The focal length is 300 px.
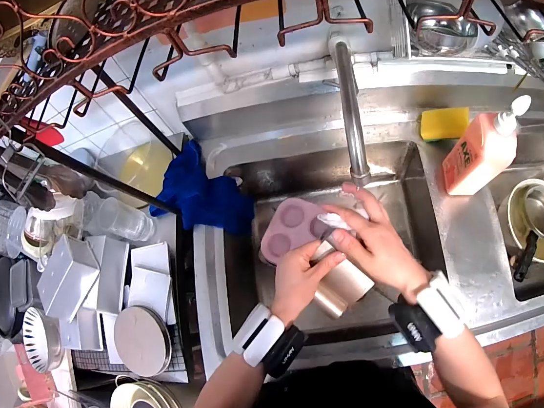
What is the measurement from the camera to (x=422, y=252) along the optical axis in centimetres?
67.8

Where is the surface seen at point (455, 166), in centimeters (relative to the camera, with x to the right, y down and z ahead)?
(34.0, -7.6, 48.7)

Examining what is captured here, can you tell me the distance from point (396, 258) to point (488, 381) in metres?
0.197

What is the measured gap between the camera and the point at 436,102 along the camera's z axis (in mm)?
626

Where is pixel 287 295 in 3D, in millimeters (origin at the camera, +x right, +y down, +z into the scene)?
(17, 115, 368)

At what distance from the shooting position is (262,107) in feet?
2.358

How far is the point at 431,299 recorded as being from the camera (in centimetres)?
29.7

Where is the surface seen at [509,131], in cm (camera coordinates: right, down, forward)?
(34.3, -11.7, 33.5)

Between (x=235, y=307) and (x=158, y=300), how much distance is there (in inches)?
6.65

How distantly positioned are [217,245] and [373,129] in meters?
0.430

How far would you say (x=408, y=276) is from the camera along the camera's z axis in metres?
0.317

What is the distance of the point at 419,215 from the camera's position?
0.733 m

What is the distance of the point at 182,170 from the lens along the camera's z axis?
0.670 meters

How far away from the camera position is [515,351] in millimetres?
907

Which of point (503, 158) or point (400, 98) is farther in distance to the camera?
point (400, 98)

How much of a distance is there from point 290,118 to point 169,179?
32.0 cm

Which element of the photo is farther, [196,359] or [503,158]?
[196,359]

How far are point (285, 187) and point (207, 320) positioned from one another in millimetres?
449

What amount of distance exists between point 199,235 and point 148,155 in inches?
11.04

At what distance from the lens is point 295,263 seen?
0.376 m
